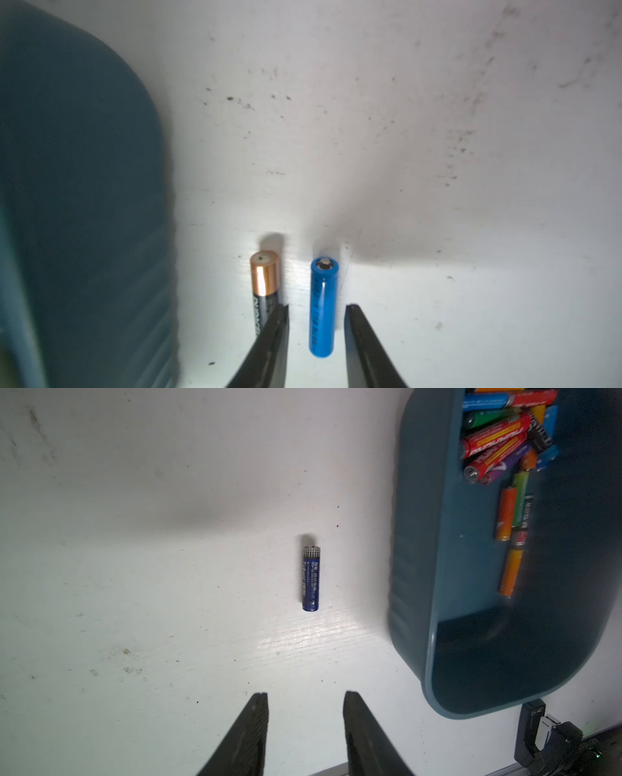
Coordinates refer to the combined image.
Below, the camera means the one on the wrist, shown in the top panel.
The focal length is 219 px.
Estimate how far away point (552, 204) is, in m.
0.096
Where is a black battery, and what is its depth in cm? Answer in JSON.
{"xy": [265, 285], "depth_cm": 10.4}
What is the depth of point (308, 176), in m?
0.101
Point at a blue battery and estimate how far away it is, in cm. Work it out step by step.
Position in the image: (322, 309)
Edges: (322, 358), (325, 257)
Size in pixels = √((325 − 322)² + (358 − 257)²) = 101 px
True size ≈ 5.1 cm
Depth = focal length × true size ÷ size in pixels = 219 × 5.1 ÷ 101 = 11.1 cm
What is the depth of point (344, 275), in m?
0.114
